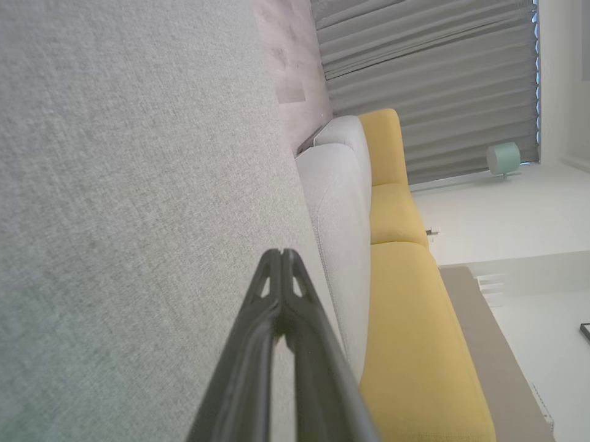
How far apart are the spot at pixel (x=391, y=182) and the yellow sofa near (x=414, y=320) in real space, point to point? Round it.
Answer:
188 cm
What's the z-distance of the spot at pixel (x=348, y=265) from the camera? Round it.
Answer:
77 cm
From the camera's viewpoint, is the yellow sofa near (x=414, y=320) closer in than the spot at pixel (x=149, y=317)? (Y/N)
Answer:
N
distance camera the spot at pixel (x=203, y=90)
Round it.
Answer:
20 cm
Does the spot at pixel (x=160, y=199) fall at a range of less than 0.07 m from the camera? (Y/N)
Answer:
N
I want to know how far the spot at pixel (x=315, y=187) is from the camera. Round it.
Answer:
81 cm
